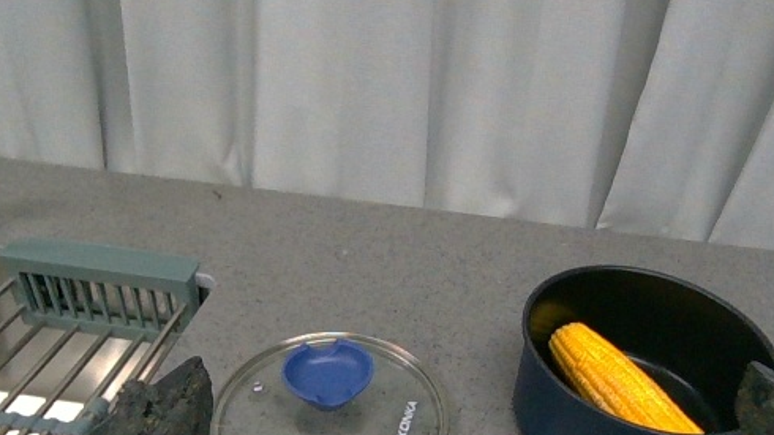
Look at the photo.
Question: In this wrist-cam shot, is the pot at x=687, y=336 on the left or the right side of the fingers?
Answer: From the hand's current position, the pot is to the right.

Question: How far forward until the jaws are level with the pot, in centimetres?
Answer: In the gripper's forward direction, the gap from the tips to the pot measures 31.1 cm.

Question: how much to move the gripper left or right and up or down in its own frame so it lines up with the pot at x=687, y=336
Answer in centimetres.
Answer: To line the gripper up with the pot at x=687, y=336 in its own frame, it should move 20.2 cm right and 22.1 cm down.

